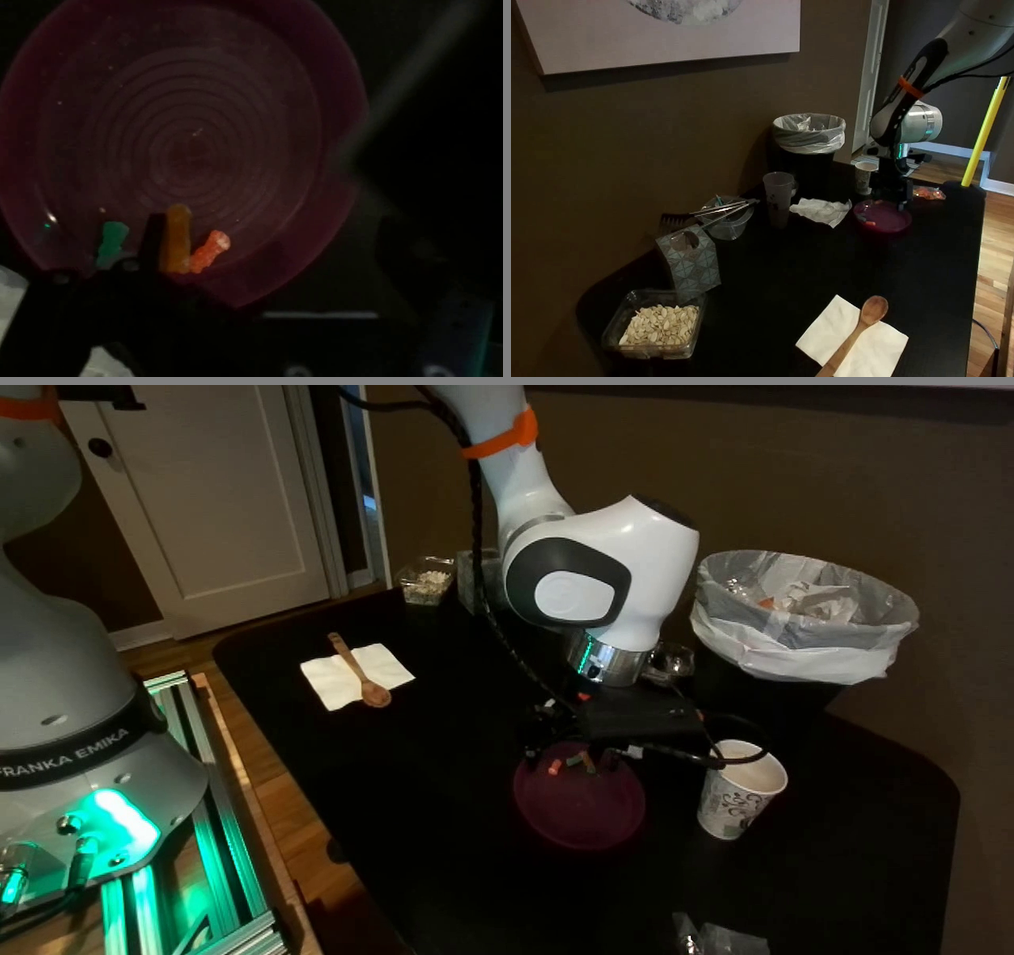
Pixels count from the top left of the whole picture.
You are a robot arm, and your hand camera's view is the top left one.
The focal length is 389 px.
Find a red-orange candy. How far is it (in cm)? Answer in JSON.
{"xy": [212, 251], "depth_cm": 22.8}
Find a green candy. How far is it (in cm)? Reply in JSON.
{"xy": [112, 242], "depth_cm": 21.7}
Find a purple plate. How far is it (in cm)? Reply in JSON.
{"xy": [184, 101], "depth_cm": 19.7}
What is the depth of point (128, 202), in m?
0.214
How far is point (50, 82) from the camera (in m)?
0.178
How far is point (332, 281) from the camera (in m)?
0.264
